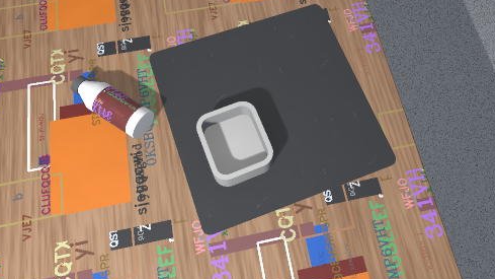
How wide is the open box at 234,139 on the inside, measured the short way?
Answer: 8.4cm
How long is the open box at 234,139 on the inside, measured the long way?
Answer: 9.9cm
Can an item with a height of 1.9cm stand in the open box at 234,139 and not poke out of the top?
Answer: yes
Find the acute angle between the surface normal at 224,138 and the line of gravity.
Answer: 0°
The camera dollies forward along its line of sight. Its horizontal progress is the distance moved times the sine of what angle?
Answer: 19°
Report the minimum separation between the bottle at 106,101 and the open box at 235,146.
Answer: 7.9cm
